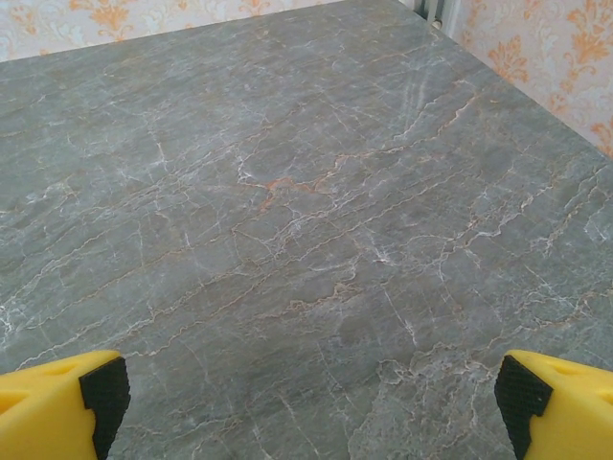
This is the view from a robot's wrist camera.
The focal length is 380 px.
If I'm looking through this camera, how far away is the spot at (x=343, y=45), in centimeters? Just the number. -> 34.7
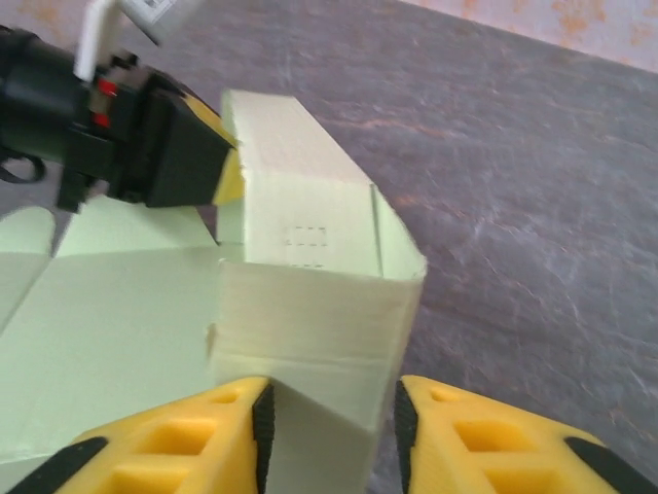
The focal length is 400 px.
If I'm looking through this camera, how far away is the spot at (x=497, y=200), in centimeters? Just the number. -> 32.2
